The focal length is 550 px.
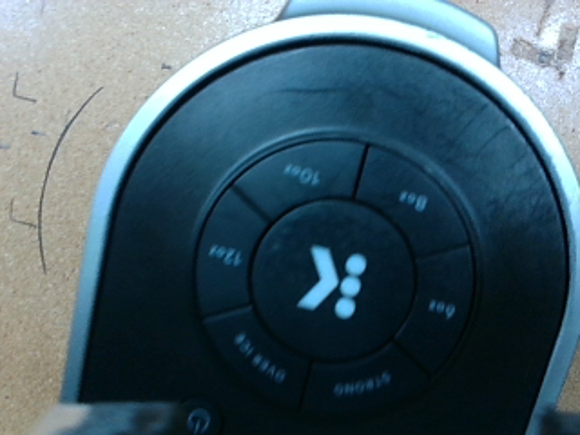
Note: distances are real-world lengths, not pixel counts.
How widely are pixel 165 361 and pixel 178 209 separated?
3.8 centimetres

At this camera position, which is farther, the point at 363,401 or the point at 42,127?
the point at 42,127

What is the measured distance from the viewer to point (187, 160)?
0.425 feet

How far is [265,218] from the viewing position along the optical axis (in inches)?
5.10

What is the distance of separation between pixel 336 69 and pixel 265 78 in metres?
0.016

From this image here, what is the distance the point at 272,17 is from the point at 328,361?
0.342m

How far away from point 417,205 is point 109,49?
0.373 meters

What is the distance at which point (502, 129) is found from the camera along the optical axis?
124mm

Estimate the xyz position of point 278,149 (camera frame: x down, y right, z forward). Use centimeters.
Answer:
(-1.5, -0.5, 12.8)

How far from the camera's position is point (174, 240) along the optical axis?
13.3cm

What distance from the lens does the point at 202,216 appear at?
0.131 meters

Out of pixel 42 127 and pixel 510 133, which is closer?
pixel 510 133

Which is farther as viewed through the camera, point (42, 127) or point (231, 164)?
point (42, 127)

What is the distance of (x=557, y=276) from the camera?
0.421ft

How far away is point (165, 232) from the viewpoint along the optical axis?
0.435ft

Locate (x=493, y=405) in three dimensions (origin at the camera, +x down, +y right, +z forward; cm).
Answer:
(4.5, 4.7, 13.4)

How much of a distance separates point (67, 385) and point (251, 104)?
0.084 meters

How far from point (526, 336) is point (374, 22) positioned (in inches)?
3.16

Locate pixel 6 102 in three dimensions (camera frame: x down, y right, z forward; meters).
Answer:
(-0.091, -0.233, 0.444)

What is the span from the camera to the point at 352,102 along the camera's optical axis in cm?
12.5

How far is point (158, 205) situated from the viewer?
0.132 meters
